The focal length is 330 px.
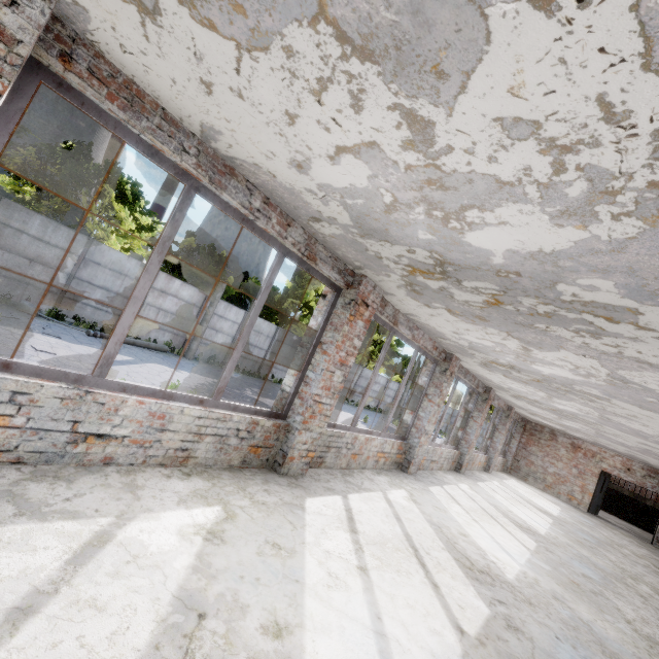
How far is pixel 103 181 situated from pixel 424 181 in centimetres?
2060

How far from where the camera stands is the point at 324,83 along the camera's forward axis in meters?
1.85

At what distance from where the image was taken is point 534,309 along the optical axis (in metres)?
3.61

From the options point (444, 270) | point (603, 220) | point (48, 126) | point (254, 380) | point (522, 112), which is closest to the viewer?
point (522, 112)

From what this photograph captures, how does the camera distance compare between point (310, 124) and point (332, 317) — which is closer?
point (310, 124)

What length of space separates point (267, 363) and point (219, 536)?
20927 millimetres

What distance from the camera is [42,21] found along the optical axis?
2.06m

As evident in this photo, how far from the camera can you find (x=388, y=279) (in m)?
4.76

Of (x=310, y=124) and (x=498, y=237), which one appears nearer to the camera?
(x=310, y=124)

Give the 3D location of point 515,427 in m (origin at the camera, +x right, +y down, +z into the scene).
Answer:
(10.44, 5.53, 18.52)

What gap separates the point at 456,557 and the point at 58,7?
6794 millimetres

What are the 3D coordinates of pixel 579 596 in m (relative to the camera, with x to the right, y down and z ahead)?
(3.85, 4.12, 5.08)

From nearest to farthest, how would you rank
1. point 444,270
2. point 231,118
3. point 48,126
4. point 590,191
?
point 590,191
point 231,118
point 444,270
point 48,126

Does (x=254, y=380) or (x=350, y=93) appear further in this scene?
(x=254, y=380)

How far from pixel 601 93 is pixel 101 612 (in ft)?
11.5

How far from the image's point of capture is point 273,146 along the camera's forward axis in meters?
2.68

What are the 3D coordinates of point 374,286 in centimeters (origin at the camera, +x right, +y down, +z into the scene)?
(71, -68, 522)

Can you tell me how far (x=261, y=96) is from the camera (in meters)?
2.16

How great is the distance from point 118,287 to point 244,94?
1656cm

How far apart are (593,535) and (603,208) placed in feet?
44.2

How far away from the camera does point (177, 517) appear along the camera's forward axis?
2.91 meters

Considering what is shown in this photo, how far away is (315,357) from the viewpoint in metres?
5.05

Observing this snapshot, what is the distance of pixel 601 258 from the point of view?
7.56ft
